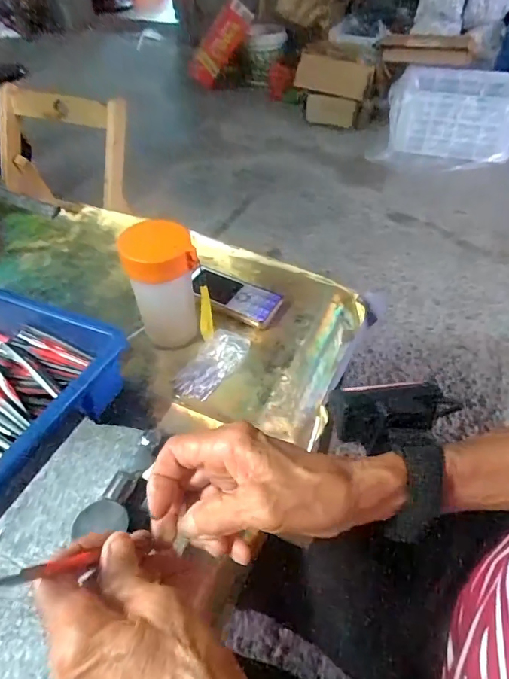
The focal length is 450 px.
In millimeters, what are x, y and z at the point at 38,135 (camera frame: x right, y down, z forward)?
(-543, -515, 1137)

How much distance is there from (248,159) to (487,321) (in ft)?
3.69

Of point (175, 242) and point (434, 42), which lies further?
point (434, 42)

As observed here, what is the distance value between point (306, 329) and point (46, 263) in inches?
14.48

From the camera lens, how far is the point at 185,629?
18.9cm

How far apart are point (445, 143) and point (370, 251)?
716mm

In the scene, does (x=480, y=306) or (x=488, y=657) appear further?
(x=480, y=306)

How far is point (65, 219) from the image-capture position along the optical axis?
681 millimetres

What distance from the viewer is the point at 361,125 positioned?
2355mm

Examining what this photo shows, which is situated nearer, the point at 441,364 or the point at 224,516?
the point at 224,516

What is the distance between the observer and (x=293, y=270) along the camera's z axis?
599 mm

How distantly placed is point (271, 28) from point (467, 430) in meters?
2.16

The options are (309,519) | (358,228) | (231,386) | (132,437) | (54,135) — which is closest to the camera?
(309,519)

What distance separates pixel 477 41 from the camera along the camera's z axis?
1835 millimetres

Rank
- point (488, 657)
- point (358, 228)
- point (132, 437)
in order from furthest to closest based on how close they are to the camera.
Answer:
point (358, 228), point (132, 437), point (488, 657)

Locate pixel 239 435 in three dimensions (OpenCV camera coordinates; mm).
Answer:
(-8, 52, 247)

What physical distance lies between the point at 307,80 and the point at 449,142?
688 millimetres

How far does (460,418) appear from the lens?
3.497 feet

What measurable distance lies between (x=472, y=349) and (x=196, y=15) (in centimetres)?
209.2

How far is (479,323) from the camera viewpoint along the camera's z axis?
1.25m

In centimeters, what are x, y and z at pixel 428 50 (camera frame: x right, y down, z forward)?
(71.3, -118.9, 185.4)

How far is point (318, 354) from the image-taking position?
520 millimetres

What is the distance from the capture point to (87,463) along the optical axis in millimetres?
357
